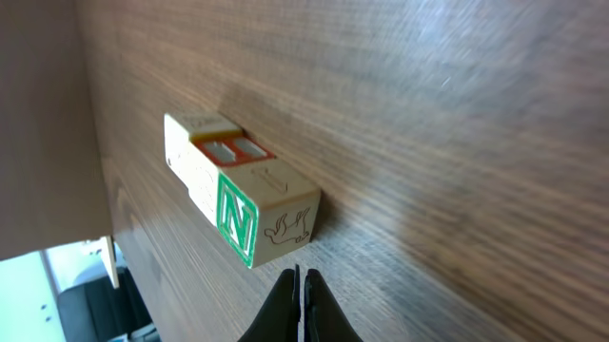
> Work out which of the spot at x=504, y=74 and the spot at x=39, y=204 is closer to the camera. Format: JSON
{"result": "spot at x=504, y=74"}
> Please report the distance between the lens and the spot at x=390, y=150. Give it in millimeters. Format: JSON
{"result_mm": 94}
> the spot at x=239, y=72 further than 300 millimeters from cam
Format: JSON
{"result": false}
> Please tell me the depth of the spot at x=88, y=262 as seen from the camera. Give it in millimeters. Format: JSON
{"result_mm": 2236}
